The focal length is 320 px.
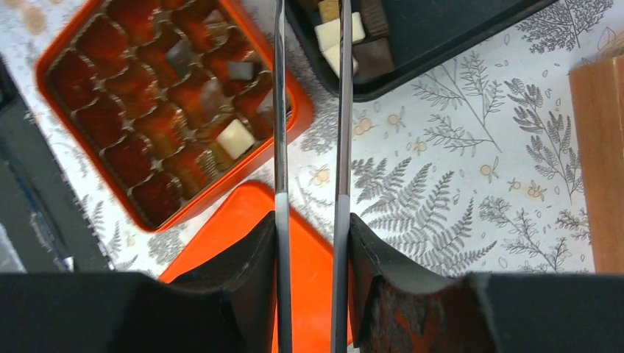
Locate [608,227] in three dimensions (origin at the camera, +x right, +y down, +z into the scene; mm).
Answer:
(217, 35, 233)

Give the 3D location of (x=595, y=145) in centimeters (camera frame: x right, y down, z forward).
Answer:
(20.3, -2.5, 22.7)

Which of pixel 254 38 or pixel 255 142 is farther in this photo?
pixel 255 142

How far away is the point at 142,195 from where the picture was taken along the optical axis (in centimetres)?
28.6

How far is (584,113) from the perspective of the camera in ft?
0.762

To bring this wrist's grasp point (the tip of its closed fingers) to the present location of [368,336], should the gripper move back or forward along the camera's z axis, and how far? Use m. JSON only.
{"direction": "back", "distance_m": 0.063}

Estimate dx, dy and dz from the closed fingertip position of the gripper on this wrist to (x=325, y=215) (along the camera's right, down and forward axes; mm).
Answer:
(11, 15, 152)

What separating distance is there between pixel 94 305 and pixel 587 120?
30.4 centimetres

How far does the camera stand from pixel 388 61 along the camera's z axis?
25.2 centimetres

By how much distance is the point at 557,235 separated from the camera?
0.262 meters

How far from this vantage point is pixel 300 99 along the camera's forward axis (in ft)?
0.805

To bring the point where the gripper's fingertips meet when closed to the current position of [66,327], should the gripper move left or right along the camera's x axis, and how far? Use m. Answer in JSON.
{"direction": "left", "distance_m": 0.024}

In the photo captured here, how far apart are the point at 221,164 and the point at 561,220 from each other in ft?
0.962

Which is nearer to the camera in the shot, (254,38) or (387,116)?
(254,38)

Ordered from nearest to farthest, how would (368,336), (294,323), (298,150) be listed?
(368,336)
(298,150)
(294,323)

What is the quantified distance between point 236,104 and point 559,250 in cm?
30.0

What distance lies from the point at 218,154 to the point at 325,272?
148mm

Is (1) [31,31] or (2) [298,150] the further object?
(1) [31,31]

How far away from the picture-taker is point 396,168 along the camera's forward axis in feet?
0.922

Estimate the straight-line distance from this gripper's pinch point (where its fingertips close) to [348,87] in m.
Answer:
0.061

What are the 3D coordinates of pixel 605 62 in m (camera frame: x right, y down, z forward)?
(0.187, -0.076, 0.203)

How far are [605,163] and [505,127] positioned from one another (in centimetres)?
6.8

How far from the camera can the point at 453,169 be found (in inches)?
10.67

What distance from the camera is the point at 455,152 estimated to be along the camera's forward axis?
269 mm

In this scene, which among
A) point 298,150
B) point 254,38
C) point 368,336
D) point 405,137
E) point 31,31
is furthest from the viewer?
point 31,31

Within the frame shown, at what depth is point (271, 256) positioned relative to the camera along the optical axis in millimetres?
115

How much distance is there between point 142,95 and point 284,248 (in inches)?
9.66
